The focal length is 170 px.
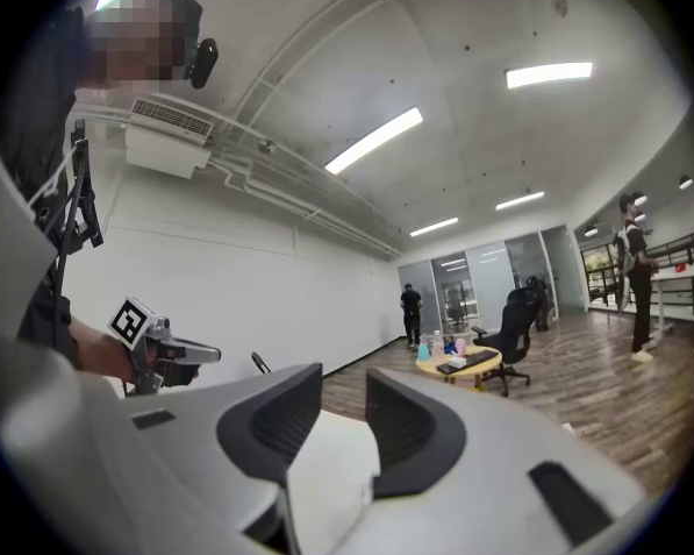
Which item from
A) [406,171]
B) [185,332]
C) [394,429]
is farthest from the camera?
[406,171]

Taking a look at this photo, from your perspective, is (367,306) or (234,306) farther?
(367,306)

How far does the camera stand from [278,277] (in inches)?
101.75

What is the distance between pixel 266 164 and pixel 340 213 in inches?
81.13

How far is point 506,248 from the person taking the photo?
3.768 meters

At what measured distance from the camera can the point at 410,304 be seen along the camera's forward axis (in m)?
4.264

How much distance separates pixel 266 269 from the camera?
2.467 metres

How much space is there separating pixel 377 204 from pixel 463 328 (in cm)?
420.9

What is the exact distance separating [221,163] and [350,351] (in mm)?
3726

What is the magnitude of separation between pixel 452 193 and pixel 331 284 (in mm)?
3922

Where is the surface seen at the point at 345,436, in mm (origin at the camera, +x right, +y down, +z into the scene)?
(-3, 488, 427)

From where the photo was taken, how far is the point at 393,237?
5.912 metres

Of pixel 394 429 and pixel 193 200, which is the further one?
pixel 193 200

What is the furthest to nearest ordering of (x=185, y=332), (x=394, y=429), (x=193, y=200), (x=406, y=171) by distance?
(x=406, y=171)
(x=193, y=200)
(x=185, y=332)
(x=394, y=429)

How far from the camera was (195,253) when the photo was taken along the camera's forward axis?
1720 millimetres

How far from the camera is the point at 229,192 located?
7.223ft

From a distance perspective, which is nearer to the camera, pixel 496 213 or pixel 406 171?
pixel 406 171

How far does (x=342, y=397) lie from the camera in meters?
2.079

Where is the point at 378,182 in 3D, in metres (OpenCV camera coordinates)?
(0.686, -2.085, 3.544)

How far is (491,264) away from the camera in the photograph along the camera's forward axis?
4017 millimetres

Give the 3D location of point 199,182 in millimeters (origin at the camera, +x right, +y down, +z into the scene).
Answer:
(-2044, -1335, 1832)

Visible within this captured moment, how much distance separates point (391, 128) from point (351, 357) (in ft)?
12.246

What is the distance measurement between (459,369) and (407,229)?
17.577 feet
